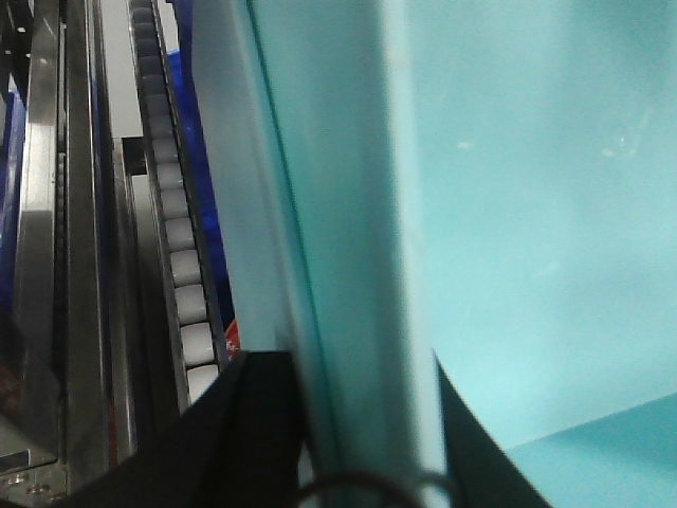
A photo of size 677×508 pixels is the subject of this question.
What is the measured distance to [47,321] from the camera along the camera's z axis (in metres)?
0.367

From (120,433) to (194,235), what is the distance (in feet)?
0.553

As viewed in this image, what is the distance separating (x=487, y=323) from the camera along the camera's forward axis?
0.200 metres

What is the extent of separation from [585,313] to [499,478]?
0.168m

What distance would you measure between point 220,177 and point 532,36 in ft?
0.387

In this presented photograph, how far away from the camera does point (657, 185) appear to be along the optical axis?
0.220 metres

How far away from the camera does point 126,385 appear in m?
0.365

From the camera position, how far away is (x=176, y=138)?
0.525 m

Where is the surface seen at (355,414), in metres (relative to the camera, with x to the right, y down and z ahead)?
(0.004, 0.027, 0.077)

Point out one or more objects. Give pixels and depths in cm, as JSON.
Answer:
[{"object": "bin", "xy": [508, 212], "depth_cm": 19.3}]

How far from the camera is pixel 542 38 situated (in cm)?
18.5

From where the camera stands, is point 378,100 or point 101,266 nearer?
point 378,100

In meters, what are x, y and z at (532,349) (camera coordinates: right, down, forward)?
(0.082, 0.047, 0.208)

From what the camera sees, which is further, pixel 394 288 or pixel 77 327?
pixel 77 327

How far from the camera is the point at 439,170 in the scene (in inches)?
7.28

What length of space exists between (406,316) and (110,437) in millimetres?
330

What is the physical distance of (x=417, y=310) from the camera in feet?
0.209

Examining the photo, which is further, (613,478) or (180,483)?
(613,478)
